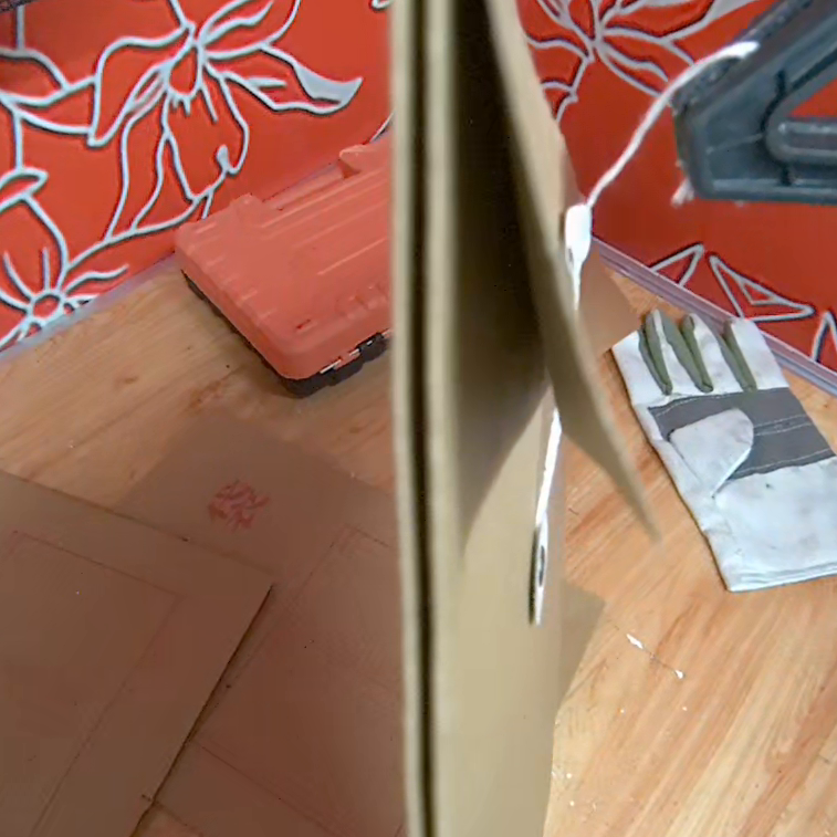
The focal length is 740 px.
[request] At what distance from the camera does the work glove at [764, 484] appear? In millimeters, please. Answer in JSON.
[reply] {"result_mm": 560}
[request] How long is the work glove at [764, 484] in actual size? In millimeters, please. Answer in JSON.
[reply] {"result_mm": 250}
